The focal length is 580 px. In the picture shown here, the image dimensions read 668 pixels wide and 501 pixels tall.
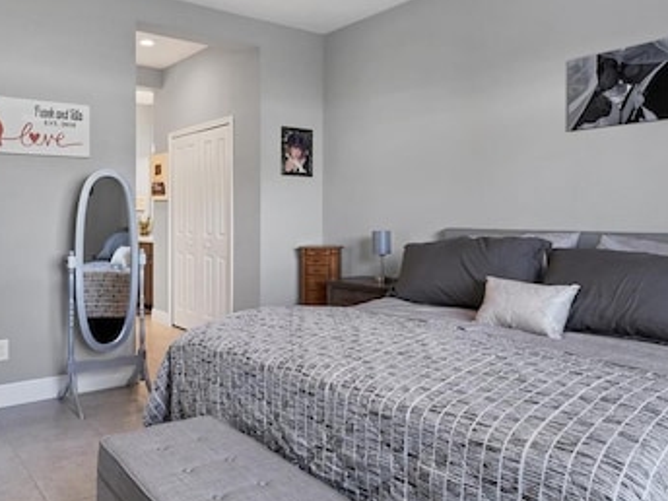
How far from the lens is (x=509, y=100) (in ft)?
12.3

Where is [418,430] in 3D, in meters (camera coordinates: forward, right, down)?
(1.52, 0.20, 0.45)

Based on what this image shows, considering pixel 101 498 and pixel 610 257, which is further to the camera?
pixel 610 257

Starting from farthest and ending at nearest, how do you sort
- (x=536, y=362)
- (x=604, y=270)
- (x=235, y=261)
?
(x=235, y=261) > (x=604, y=270) > (x=536, y=362)

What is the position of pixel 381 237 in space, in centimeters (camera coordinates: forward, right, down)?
(426, 32, -10)

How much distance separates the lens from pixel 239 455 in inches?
68.7

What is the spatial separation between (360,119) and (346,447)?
11.3ft

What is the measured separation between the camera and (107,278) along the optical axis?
370cm

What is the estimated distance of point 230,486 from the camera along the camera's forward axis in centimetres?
156

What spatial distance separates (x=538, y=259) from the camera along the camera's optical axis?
127 inches

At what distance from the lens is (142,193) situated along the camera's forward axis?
6.21 meters

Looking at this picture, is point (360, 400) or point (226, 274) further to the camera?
point (226, 274)

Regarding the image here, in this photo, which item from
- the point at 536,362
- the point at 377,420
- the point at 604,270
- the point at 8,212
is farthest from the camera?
the point at 8,212

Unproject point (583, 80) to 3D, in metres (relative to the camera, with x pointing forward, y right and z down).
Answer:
(3.40, 1.36, -0.95)

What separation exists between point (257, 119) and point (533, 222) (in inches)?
89.7

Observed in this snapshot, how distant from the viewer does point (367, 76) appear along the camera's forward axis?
464 centimetres

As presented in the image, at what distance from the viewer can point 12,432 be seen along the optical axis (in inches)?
118

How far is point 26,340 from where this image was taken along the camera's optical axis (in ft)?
11.4

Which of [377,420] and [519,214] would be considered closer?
[377,420]

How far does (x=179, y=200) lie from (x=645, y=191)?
4206 millimetres

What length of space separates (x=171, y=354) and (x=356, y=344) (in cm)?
88

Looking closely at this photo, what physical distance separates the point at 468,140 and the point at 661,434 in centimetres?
280

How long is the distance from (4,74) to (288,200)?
237 cm
